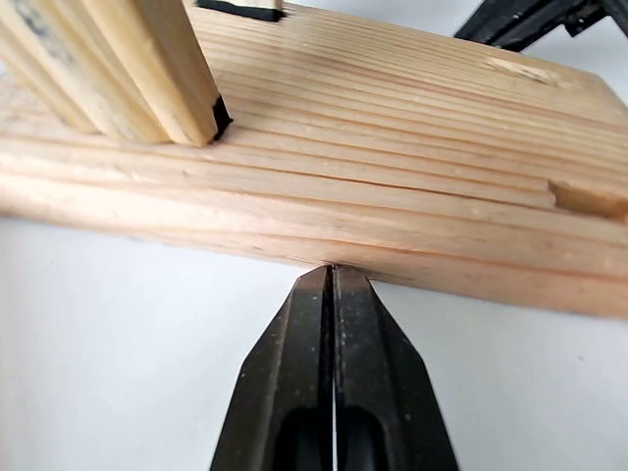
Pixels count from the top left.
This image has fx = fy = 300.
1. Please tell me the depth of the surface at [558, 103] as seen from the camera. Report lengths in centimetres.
13
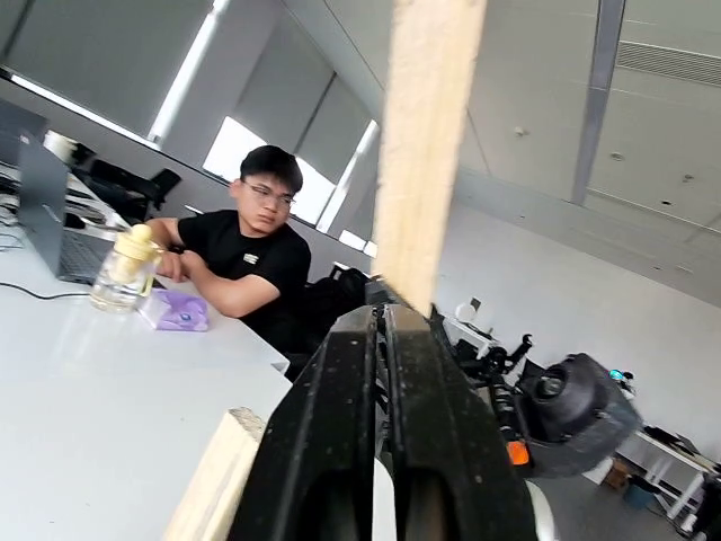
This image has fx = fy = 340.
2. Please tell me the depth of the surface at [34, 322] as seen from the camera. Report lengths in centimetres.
55
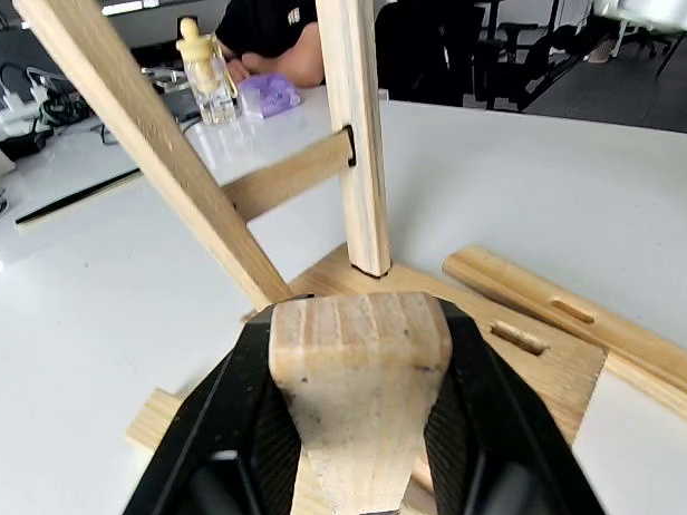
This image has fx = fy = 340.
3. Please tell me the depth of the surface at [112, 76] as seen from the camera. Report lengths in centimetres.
15
